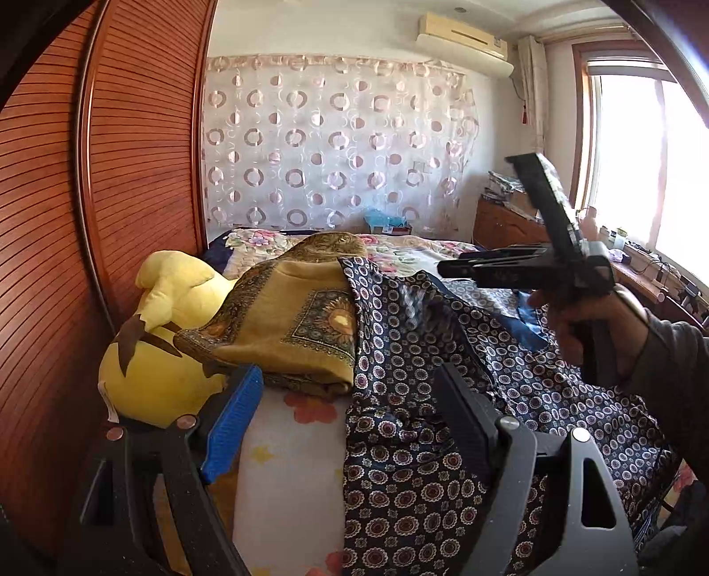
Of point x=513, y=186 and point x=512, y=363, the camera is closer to point x=512, y=363.
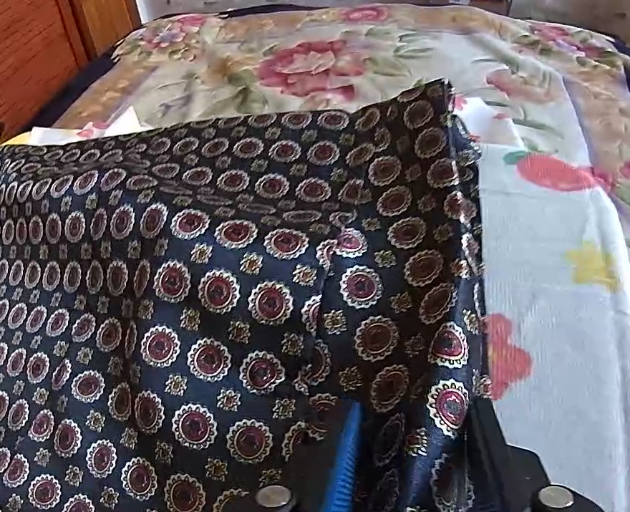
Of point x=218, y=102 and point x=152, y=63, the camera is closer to point x=218, y=102.
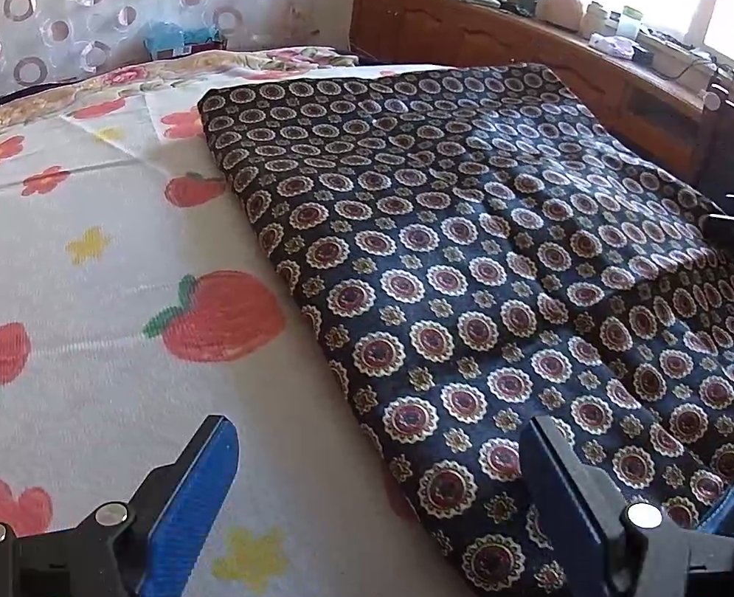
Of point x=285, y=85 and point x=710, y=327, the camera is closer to point x=710, y=327.
